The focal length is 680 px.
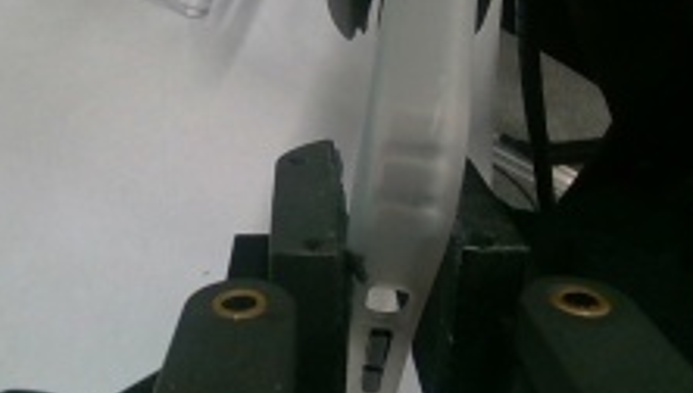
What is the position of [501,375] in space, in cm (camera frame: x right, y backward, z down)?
(1.8, -8.2, 2.1)

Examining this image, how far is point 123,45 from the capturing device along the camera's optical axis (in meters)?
0.279

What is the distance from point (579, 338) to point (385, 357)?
3.1cm

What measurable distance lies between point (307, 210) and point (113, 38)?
22.0 centimetres

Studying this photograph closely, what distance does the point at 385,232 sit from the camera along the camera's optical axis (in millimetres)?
83

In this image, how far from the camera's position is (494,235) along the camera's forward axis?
8.3cm

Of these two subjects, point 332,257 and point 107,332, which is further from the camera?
point 107,332

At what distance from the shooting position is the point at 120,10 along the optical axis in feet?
0.947

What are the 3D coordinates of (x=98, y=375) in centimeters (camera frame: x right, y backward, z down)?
(-7.5, -20.1, 5.5)

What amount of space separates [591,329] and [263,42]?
27.2 cm

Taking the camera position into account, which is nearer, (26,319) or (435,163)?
(435,163)

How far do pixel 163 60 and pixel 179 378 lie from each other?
24.3 centimetres

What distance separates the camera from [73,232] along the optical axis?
0.731 feet

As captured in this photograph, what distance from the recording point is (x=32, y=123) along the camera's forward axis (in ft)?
0.783

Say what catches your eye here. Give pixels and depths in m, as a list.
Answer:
- phone (416, 98): 0.081 m

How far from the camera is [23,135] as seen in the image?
0.234m

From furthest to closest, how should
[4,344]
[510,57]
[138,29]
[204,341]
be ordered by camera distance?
[510,57], [138,29], [4,344], [204,341]

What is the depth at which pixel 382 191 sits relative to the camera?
0.265 feet
